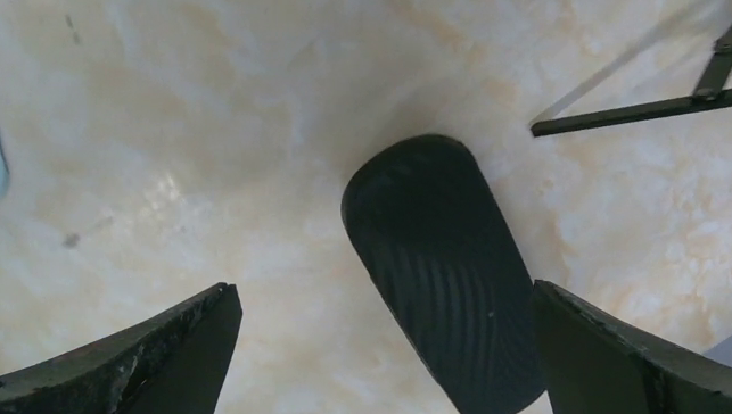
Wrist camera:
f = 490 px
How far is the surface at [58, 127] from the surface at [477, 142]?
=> 15.9 cm
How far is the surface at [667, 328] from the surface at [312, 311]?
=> 22.1 cm
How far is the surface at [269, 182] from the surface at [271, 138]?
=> 1.8 cm
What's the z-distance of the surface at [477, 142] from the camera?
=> 21.3 cm
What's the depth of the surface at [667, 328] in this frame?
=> 28.9 cm
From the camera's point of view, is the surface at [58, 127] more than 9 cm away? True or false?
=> true
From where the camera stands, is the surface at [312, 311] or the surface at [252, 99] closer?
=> the surface at [252, 99]
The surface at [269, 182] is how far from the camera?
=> 20.2 cm
